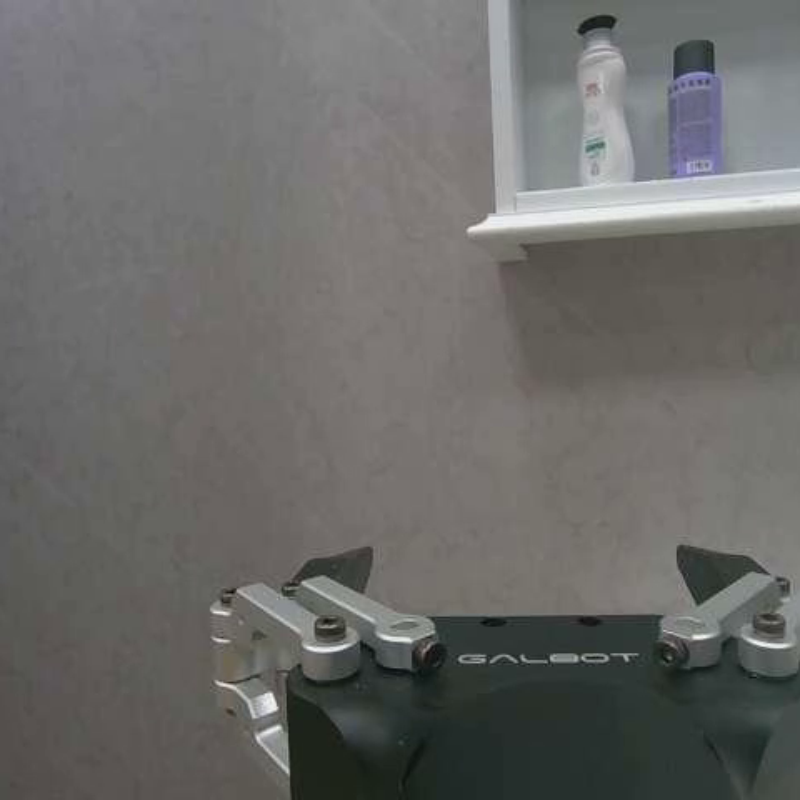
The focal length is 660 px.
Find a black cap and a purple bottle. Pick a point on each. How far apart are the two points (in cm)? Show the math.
Black cap: pixel (695, 57), depth ≈ 55.2 cm
Purple bottle: pixel (695, 95), depth ≈ 55.0 cm
Difference across the image ≈ 3.4 cm
Depth difference = 55.2 − 55.0 = 0.2 cm
Total distance = √(difference across the image² + depth difference²) = √(3.4² + 0.2²) = 3.4 cm
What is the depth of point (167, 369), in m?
0.76
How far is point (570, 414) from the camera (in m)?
0.67
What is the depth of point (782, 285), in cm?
61.5
